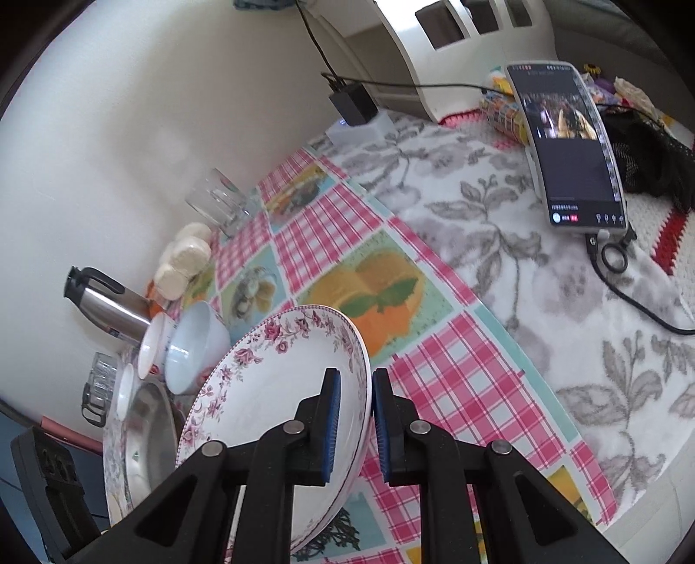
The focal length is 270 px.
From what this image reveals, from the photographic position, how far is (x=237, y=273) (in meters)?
0.37

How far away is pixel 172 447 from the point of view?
0.24 m

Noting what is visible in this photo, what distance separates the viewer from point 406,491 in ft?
0.47

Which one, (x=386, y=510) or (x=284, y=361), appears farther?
(x=284, y=361)

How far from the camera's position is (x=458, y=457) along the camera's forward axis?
0.06 metres

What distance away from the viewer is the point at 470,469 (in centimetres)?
6.2

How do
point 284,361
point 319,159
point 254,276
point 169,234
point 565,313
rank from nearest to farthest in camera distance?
point 565,313
point 284,361
point 254,276
point 319,159
point 169,234

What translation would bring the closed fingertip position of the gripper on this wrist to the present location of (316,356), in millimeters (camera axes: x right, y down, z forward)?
(-25, -2, 47)

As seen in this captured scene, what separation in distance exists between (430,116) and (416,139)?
0.188 ft

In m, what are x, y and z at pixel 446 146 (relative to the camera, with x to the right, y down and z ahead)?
(0.114, -0.192, 0.266)

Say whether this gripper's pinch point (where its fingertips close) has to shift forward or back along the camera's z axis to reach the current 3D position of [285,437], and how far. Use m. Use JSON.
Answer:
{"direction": "back", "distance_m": 0.059}

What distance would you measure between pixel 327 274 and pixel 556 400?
22.6 centimetres

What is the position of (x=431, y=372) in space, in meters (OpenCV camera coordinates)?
(0.053, 0.045, 0.172)

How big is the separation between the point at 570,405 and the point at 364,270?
200mm

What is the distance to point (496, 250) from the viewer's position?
18.3 cm

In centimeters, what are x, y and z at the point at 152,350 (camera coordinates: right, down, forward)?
(-34.0, 7.6, 35.7)

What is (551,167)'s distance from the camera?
0.456ft

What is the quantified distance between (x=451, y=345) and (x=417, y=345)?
25mm

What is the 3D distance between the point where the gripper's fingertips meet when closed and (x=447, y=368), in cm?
7.3

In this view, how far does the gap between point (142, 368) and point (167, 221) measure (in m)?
0.38

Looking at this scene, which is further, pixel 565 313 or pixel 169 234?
pixel 169 234

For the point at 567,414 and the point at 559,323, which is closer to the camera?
the point at 567,414

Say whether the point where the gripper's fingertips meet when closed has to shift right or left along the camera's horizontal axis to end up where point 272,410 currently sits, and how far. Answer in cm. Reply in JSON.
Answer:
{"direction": "left", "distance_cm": 6.0}

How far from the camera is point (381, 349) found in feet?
0.66

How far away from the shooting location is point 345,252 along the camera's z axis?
266 millimetres

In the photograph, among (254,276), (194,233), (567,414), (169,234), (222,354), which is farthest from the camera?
(169,234)

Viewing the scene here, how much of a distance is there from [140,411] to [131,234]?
45.8 centimetres
